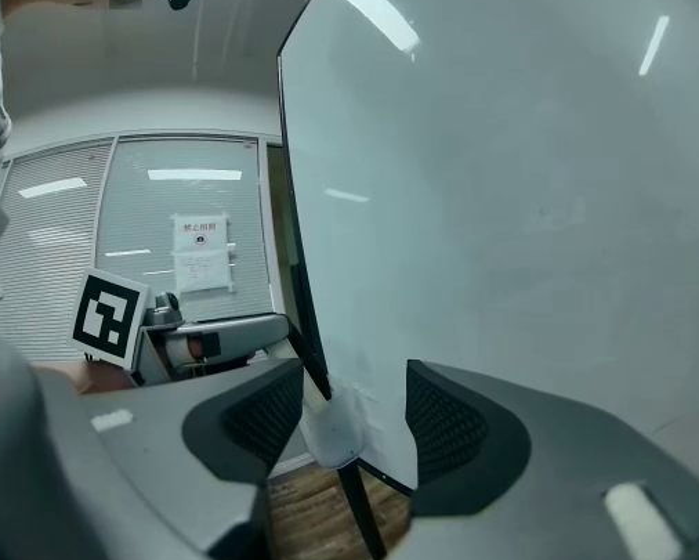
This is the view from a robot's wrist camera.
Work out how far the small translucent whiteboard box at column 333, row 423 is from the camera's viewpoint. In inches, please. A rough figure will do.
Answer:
8 in or so.
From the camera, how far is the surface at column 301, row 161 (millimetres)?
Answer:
284 mm, roughly.
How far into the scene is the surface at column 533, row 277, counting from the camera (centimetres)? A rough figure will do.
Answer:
It's 9 cm away.
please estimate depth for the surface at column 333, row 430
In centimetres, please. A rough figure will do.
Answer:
Its depth is about 21 cm.
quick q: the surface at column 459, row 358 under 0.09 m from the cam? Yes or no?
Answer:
no
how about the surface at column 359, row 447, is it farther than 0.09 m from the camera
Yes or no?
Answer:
yes
